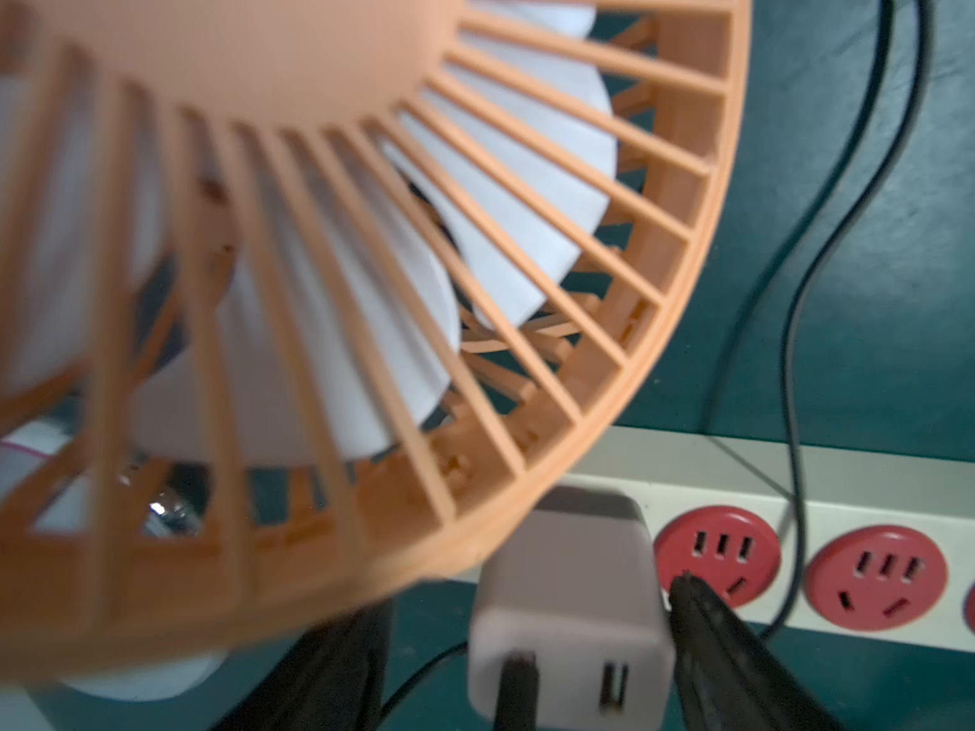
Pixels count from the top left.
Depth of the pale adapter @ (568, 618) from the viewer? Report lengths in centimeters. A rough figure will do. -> 8 cm
